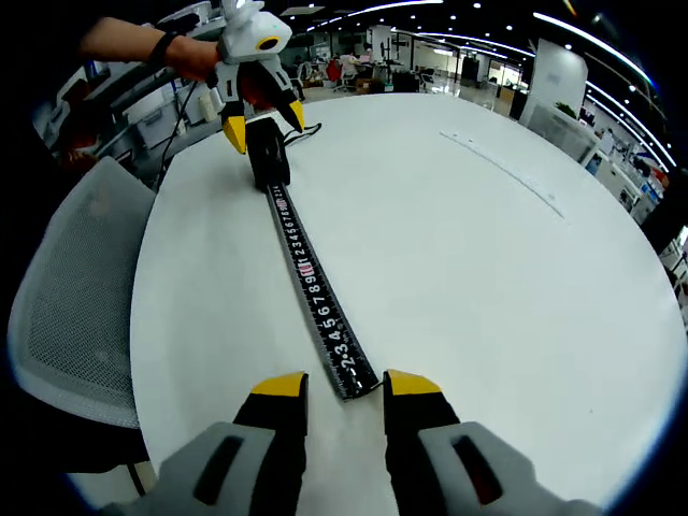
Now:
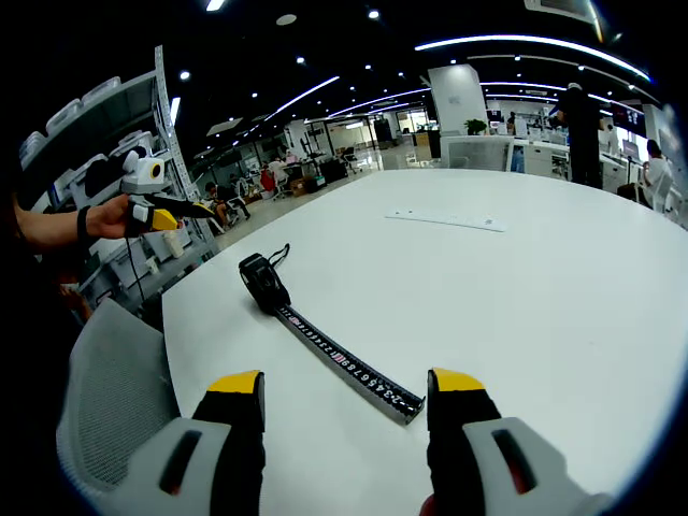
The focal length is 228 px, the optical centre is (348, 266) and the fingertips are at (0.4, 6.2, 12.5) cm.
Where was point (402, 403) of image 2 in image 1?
[352, 372]
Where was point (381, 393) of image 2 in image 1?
[331, 344]
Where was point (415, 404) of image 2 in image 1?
[367, 382]
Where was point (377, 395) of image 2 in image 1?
[326, 344]
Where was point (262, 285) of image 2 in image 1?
[262, 152]
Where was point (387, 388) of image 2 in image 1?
[344, 340]
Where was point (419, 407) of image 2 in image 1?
[370, 390]
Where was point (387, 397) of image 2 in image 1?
[338, 353]
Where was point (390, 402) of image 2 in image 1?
[338, 363]
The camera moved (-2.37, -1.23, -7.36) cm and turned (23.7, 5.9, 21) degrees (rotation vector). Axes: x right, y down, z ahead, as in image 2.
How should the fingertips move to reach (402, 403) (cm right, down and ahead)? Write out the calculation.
Match in image 1: (352, 372)
Lens distortion: too large to triangulate
Depth ~ 16.3 cm
Right of the camera ~ 4.6 cm
Down from the camera ~ 11.6 cm
From the fingertips = (right, down, depth) - fingertips = (4.6, 11.6, 16.3) - (0.4, 6.2, 12.5) = (4.2, 5.4, 3.8) cm
Between the fingers? no
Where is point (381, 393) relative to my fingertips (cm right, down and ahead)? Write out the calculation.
Match in image 1: (331, 344)
Lens distortion: too large to triangulate
Depth ~ 17.9 cm
Right of the camera ~ 2.9 cm
Down from the camera ~ 11.4 cm
From the fingertips = (right, down, depth) - fingertips = (2.9, 11.4, 17.9) - (0.4, 6.2, 12.5) = (2.5, 5.2, 5.4) cm
Between the fingers? no
